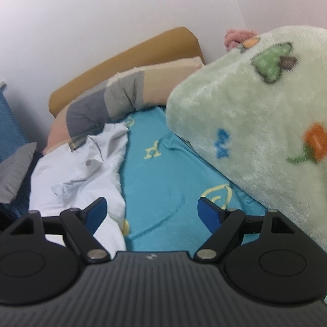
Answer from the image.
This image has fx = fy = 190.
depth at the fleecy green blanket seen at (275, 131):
20 cm
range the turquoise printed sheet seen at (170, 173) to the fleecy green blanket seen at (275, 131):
22 cm
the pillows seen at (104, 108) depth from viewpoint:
58 cm
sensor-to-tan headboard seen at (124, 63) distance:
78 cm
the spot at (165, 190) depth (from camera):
34 cm
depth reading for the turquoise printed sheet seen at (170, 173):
37 cm
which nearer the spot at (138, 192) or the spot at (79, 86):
The spot at (138, 192)
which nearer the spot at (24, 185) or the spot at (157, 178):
The spot at (157, 178)
